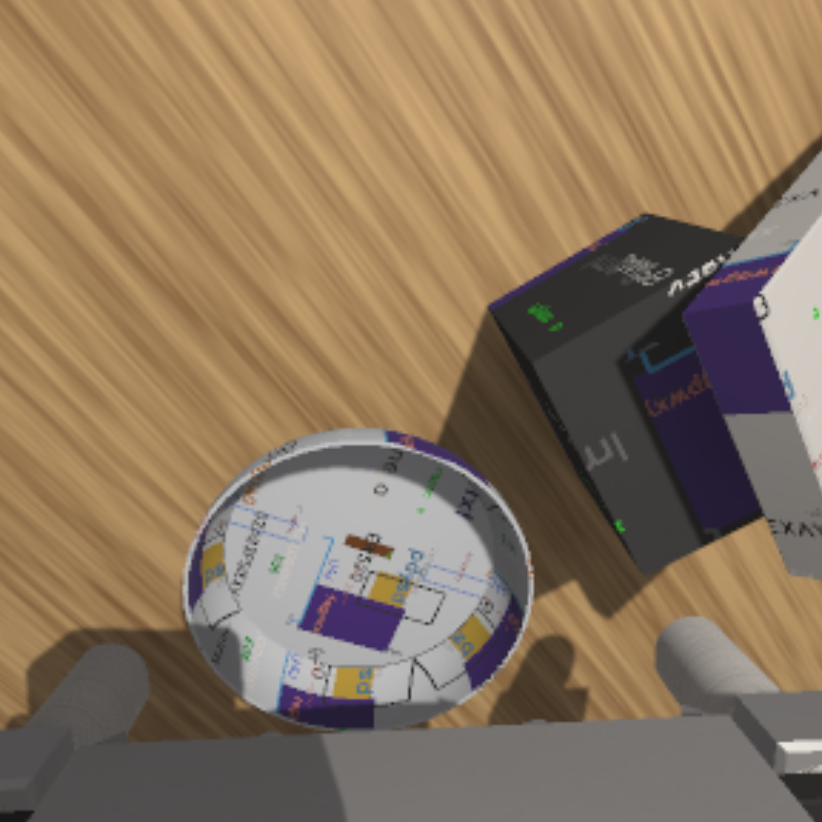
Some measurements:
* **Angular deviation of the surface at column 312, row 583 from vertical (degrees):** 90
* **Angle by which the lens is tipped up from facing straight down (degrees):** 20
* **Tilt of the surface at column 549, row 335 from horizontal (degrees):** 89
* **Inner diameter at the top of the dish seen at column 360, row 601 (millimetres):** 83
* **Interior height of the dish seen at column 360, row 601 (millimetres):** 19
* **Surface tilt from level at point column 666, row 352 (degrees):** 0
